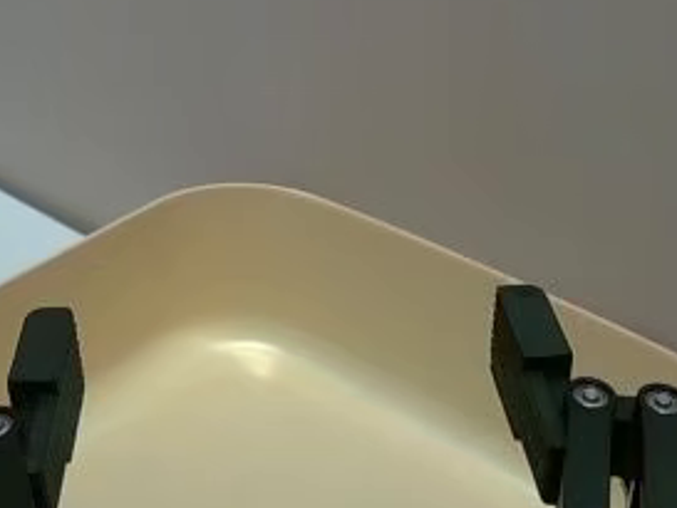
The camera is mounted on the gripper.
I'd like the distance from the camera to the spot at (574, 422). Roughly is fine. 16 cm
Tell me the distance between the camera and the spot at (112, 90). Roughly is fine. 46 cm
How far is the spot at (45, 38) from me, looking through this camera? Roughly is fine. 47 cm
What's the z-distance of the spot at (328, 469) from the camera? Roughly is fine. 40 cm
How far from the spot at (447, 120) is the spot at (574, 422)? Roughly is fine. 22 cm
